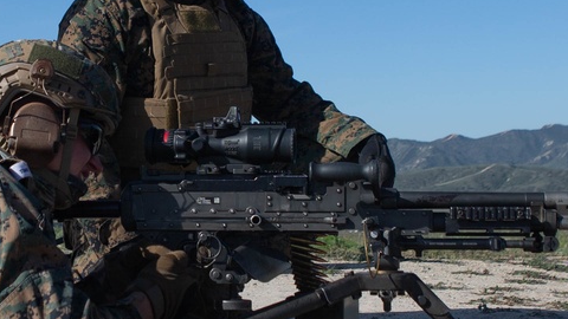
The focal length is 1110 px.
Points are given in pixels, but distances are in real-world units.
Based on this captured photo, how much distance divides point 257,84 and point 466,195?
2.20m

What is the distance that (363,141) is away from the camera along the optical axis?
6176 mm

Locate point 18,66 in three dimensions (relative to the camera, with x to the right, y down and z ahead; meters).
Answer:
(-0.99, -0.35, 4.19)

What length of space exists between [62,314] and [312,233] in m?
1.59

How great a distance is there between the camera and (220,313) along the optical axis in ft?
16.1

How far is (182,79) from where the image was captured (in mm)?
6069

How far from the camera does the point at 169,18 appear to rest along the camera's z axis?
238 inches

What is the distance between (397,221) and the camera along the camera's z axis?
475 cm

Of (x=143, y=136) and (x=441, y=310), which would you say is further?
(x=143, y=136)

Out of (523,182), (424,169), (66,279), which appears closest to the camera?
(66,279)

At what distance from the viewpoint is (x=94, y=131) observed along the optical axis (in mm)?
4448

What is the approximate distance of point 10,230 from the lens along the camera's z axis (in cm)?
367

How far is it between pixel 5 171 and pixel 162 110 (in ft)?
7.29

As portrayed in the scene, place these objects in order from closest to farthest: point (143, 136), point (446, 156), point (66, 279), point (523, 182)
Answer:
1. point (66, 279)
2. point (143, 136)
3. point (523, 182)
4. point (446, 156)

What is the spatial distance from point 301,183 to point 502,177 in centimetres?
1933

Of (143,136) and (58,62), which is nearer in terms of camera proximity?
(58,62)

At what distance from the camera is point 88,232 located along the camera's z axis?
5788 mm

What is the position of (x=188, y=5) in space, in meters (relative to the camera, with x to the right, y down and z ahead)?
(-0.53, -0.86, 6.19)

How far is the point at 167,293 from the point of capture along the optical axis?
14.5ft

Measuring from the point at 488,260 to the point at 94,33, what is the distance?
611 cm

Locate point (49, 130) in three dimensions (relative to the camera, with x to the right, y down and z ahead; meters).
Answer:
(-0.88, -0.11, 4.21)

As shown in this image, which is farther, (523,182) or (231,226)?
(523,182)

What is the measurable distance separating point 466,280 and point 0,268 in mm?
5910
